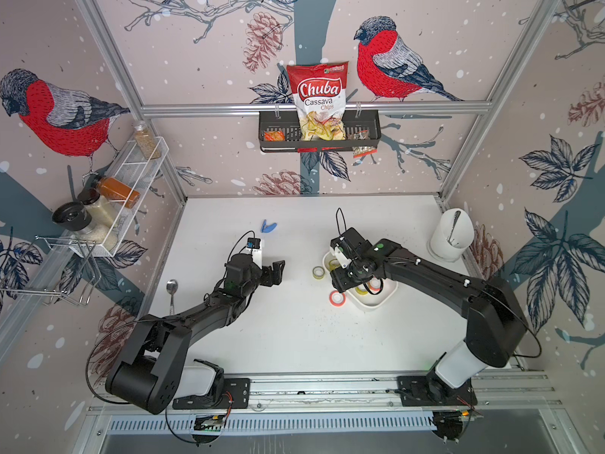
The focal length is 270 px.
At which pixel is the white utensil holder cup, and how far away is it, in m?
(452, 236), 0.976 m
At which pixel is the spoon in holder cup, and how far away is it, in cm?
(456, 216), 96.4 cm
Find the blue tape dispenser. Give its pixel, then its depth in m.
(266, 228), 1.092 m
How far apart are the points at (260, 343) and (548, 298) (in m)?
0.83
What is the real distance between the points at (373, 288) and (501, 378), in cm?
41.9
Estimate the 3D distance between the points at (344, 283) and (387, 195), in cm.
63.9
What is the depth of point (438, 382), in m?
0.65
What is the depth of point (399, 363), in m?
0.80
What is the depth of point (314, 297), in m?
0.93
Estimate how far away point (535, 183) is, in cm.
78.8
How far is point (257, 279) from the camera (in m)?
0.78
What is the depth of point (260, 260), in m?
0.80
